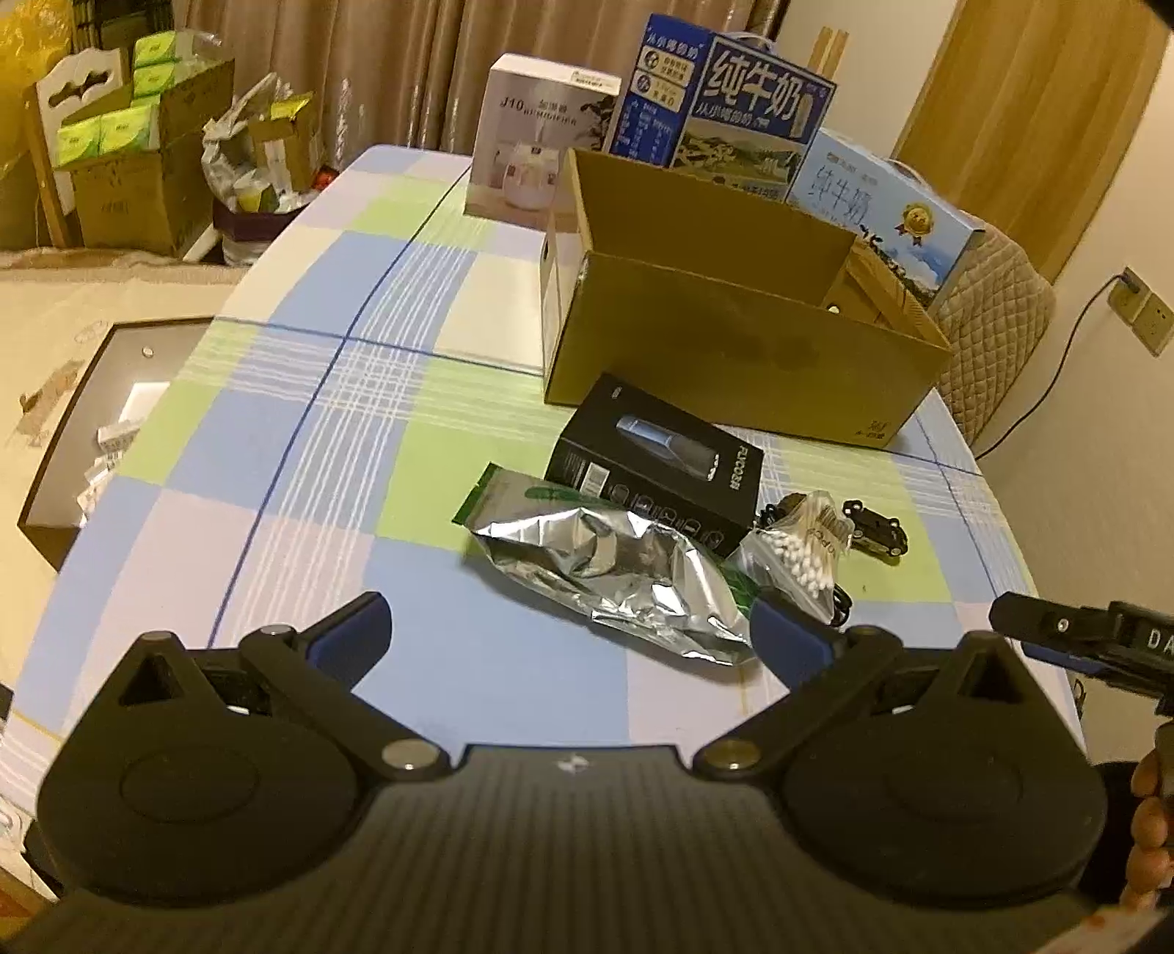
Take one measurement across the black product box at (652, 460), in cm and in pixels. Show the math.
Actual size ~ 12.7 cm
Edges: (568, 422), (756, 507)
Size in the image = sqrt((756 - 568)**2 + (507 - 422)**2) = 206 px
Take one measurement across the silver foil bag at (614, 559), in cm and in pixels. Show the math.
Actual size ~ 6.0 cm
Edges: (590, 618), (633, 513)
Size in the image = sqrt((633 - 590)**2 + (618 - 513)**2) = 113 px
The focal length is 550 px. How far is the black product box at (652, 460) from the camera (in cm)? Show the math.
Depth = focal length * actual size / size in the image = 550 * 12.7 / 206 = 33.9 cm
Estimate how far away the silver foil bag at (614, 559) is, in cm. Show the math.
Depth = focal length * actual size / size in the image = 550 * 6.0 / 113 = 29.2 cm
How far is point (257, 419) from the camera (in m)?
0.328
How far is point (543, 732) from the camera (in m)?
0.248
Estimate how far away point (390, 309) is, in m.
0.434
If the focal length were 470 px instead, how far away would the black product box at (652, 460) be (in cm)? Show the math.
Depth = focal length * actual size / size in the image = 470 * 12.7 / 206 = 29.0 cm
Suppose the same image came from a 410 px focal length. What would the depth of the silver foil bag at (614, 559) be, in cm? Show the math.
Depth = focal length * actual size / size in the image = 410 * 6.0 / 113 = 21.8 cm
